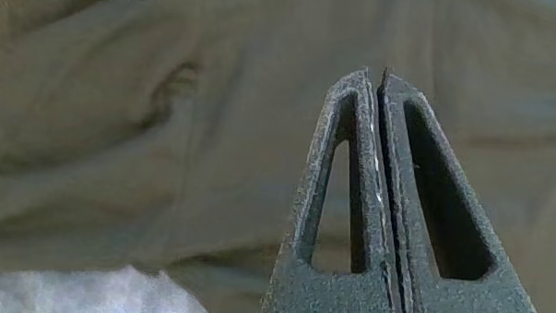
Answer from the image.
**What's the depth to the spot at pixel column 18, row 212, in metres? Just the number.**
0.27

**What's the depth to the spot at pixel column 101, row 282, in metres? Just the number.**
0.26

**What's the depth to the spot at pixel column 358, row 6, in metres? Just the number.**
0.26

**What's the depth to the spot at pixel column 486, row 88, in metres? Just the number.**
0.28

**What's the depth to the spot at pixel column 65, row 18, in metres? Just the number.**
0.25

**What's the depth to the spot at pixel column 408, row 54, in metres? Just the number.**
0.27

